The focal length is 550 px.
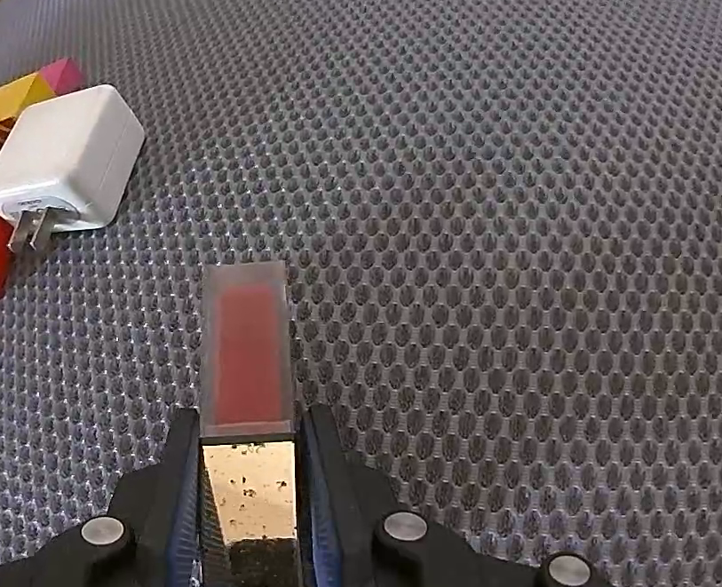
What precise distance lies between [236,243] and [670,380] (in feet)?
0.478

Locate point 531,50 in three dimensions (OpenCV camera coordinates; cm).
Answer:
(7.7, -10.2, 21.0)

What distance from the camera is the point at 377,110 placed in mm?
206

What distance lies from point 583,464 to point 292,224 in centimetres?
12.0

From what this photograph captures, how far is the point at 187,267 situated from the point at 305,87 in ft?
0.310

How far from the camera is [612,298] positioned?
0.500 ft

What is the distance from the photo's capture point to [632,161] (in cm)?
17.3

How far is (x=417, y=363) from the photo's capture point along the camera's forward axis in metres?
0.152

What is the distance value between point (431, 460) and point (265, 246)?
89mm

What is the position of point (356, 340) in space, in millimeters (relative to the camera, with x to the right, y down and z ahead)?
(-1, 14, 161)

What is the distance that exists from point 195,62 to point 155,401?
0.175 m

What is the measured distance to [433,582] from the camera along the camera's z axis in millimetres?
70

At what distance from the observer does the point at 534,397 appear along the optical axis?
0.466 feet

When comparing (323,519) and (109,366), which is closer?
(323,519)

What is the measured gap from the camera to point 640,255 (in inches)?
6.14

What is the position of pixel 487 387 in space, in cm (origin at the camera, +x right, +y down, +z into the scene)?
(3.5, 2.5, 14.5)

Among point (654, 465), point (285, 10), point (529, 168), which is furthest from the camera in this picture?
point (285, 10)

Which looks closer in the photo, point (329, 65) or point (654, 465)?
point (654, 465)

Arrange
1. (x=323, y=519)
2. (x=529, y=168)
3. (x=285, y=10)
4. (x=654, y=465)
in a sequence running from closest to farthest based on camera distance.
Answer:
(x=323, y=519) → (x=654, y=465) → (x=529, y=168) → (x=285, y=10)

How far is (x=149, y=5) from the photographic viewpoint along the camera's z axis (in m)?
0.296

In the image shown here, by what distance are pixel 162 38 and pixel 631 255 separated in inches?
10.15

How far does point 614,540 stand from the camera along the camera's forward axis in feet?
0.392
